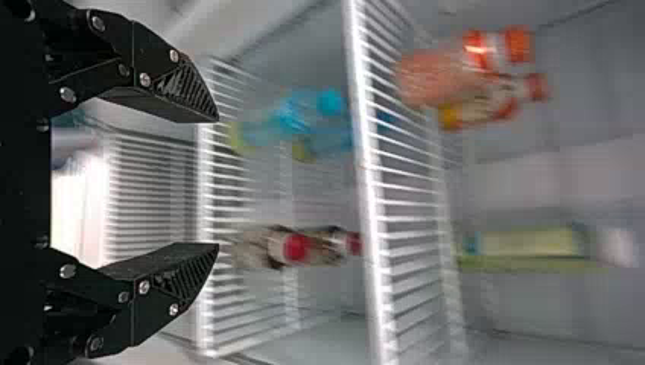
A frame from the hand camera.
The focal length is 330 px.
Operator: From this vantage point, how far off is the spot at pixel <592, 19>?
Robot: 48.4 cm
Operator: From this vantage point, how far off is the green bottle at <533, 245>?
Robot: 36.7 cm
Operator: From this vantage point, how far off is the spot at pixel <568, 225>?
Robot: 36.1 cm
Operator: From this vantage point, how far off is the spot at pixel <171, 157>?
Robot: 91.3 cm
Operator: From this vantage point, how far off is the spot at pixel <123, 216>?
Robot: 80.3 cm
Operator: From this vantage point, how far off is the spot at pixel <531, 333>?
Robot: 48.6 cm
